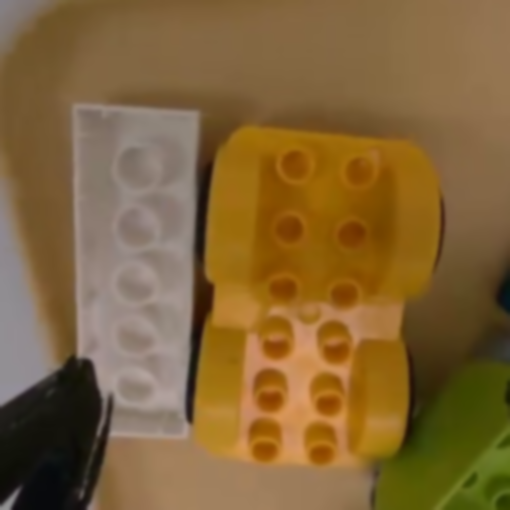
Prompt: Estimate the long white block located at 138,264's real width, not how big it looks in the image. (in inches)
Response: Somewhere near 1.3 in.

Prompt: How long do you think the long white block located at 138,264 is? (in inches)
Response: around 3.7 in

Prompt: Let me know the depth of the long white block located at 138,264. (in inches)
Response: The depth is 5.4 in.

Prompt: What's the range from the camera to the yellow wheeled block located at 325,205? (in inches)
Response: 5.0 in.

